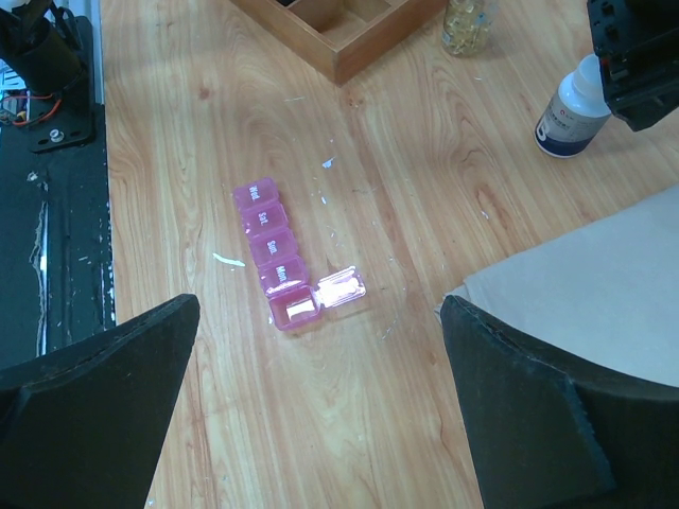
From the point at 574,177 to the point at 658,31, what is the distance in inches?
6.35

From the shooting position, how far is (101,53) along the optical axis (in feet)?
1.648

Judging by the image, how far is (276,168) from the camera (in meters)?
0.419

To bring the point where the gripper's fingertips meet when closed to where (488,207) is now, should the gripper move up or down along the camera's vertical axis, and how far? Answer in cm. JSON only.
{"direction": "up", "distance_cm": 6.1}

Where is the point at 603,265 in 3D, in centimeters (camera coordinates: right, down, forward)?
(21.7, 1.1, 33.3)

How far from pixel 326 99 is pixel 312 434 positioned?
334mm

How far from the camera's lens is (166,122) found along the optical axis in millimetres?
453

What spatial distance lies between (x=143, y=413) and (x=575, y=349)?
0.993 feet

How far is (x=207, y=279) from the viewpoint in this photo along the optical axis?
0.378 m

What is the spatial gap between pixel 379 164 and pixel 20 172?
1.252 ft

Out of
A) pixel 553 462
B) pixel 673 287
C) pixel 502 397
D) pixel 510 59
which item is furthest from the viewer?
pixel 510 59

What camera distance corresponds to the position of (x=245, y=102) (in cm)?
45.5

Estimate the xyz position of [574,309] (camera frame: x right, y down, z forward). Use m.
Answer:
(0.185, 0.044, 0.318)

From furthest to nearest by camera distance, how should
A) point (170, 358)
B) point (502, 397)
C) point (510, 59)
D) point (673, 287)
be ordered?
point (510, 59), point (673, 287), point (170, 358), point (502, 397)

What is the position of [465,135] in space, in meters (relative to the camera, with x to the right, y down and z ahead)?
(0.131, -0.119, 0.418)

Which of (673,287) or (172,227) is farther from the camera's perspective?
(172,227)

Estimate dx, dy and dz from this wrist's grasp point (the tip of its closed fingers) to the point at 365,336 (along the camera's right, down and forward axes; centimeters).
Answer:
(3.1, 5.2, 20.0)

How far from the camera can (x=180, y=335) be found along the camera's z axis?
136mm

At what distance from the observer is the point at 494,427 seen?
0.102 meters

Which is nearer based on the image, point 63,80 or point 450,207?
point 450,207

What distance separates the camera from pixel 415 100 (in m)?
0.440

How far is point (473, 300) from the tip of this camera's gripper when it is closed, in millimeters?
209

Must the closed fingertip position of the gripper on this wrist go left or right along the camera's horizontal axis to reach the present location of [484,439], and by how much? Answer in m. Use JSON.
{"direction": "right", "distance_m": 0.046}

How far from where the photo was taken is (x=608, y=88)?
0.276 metres

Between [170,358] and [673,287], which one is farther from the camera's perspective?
[673,287]

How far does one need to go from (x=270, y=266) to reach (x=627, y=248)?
0.299 m
